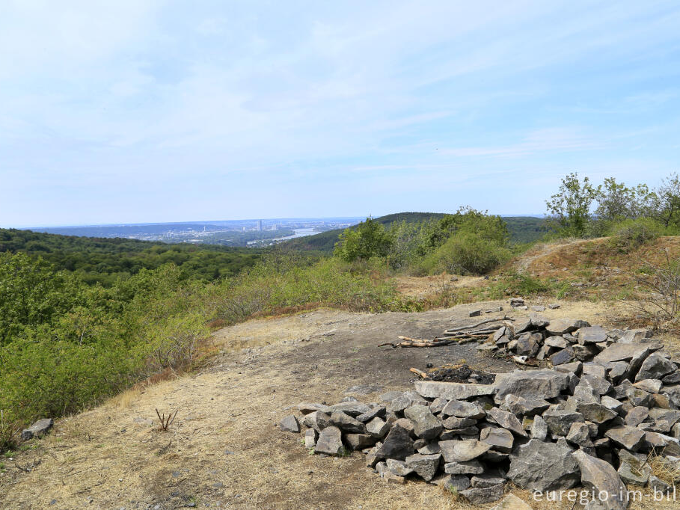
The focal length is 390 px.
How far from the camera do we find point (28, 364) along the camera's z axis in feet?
26.9

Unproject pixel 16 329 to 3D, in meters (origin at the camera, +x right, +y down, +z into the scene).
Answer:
(-13.79, 3.19, 17.15)

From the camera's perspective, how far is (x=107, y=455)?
18.4 feet

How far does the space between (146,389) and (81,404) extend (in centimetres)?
121

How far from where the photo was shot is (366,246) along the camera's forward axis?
3877 cm

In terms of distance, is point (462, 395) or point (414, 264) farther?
point (414, 264)

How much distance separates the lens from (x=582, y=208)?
36354 millimetres

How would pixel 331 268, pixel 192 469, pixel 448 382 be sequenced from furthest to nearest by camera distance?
pixel 331 268 > pixel 448 382 > pixel 192 469

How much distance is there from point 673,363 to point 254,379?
24.6 feet

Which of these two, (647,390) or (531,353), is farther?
(531,353)

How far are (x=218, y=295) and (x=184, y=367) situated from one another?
32.5 feet

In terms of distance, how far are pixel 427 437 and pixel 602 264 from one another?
18.5 meters

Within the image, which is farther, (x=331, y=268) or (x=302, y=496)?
(x=331, y=268)

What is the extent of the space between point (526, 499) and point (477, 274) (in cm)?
1982

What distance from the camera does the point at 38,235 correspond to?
7208 cm

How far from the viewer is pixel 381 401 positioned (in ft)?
20.5

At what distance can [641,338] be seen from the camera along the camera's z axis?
21.9 ft

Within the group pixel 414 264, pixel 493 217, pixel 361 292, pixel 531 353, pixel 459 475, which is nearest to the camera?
pixel 459 475

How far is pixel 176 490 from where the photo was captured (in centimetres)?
460

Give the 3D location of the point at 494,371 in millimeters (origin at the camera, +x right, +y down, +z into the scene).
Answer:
(2819, 2118, 7114)

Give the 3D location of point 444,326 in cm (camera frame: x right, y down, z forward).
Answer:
(284, 194, 1061)

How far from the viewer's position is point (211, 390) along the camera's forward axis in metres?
8.22

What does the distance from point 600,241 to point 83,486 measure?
2364cm
